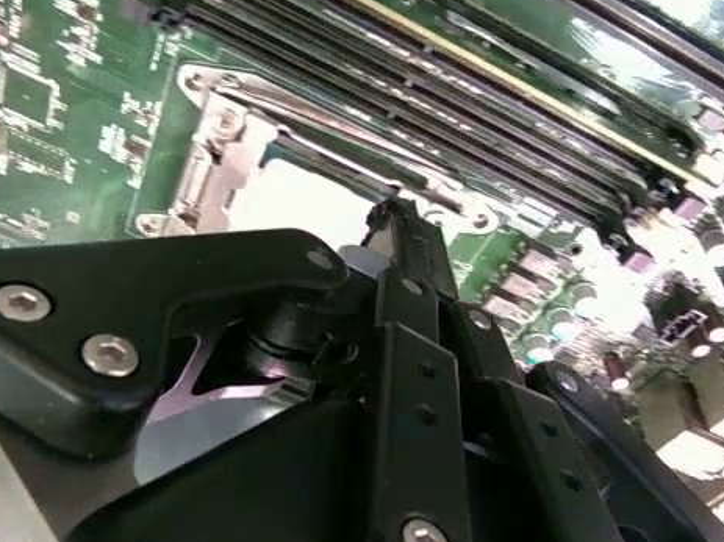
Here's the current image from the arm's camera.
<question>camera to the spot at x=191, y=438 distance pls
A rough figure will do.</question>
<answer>Around 24 cm</answer>
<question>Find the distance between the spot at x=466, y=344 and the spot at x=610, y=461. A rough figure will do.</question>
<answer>Around 3 cm</answer>
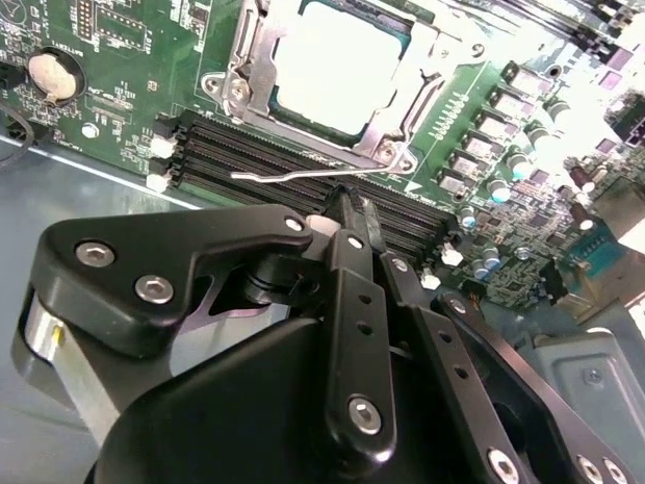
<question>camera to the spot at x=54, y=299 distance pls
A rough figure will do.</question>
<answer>Around 7 cm</answer>
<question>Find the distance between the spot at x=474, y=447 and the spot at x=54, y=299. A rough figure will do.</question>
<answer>Around 8 cm</answer>
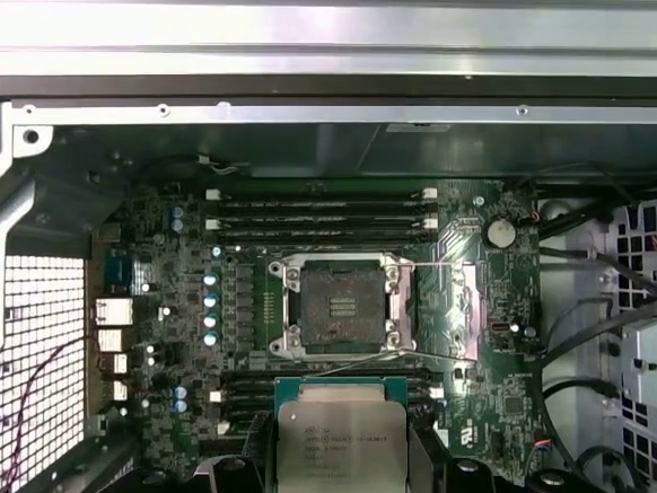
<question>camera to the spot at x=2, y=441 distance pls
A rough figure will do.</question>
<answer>Around 18 cm</answer>
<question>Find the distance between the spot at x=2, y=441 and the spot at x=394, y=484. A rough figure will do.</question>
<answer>Around 17 cm</answer>
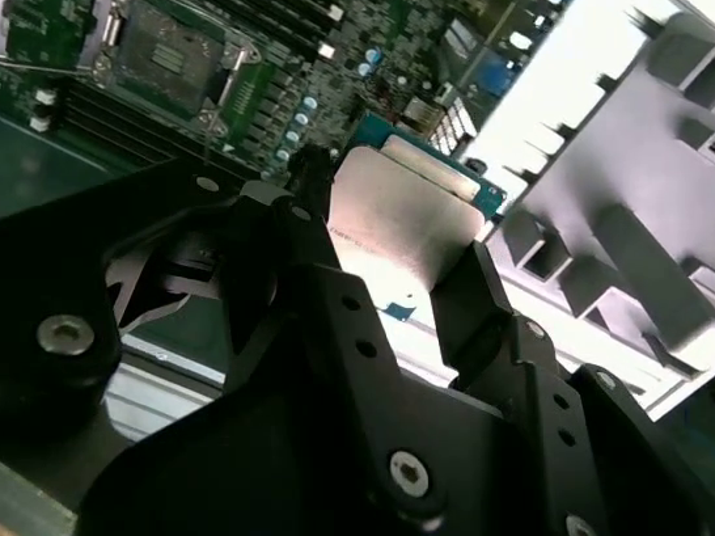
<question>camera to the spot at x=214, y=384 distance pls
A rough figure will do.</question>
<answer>Around 27 cm</answer>
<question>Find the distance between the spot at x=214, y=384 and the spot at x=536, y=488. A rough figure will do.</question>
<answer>Around 22 cm</answer>
